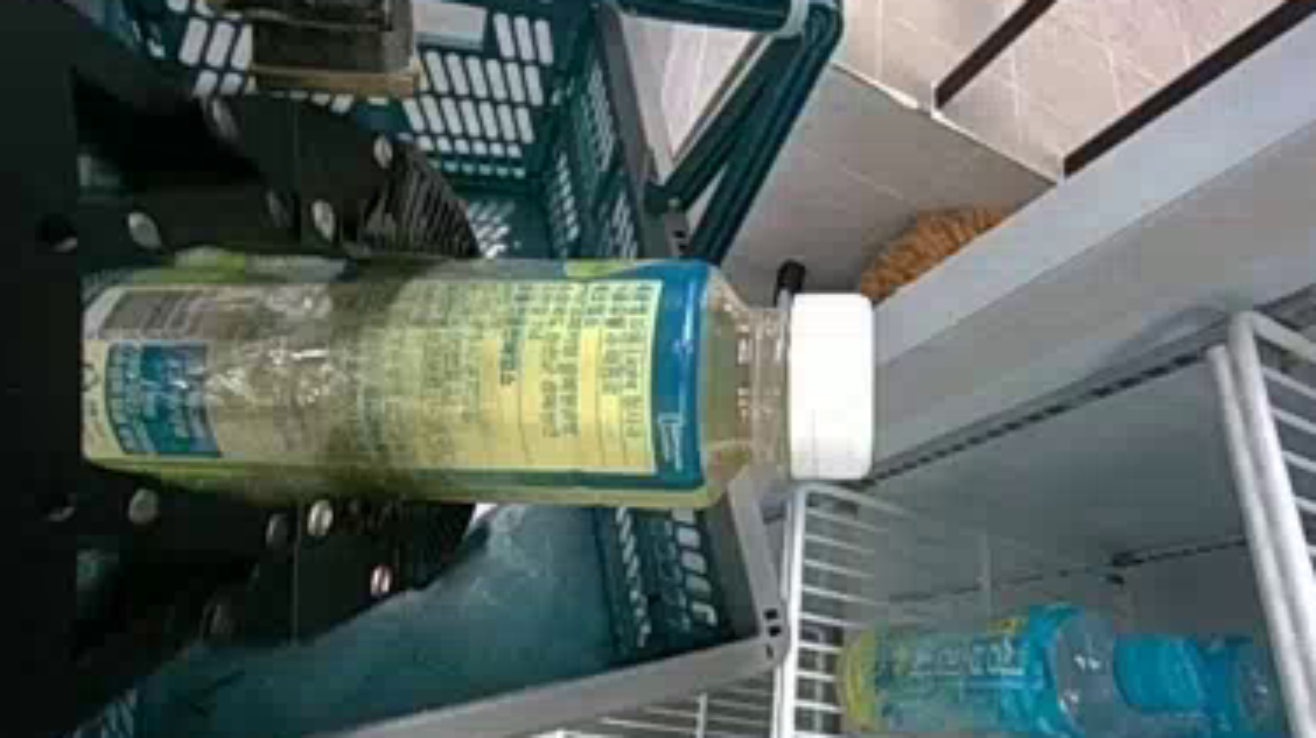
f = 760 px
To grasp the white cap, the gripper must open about 1.7 cm.
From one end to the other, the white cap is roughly 3.9 cm.
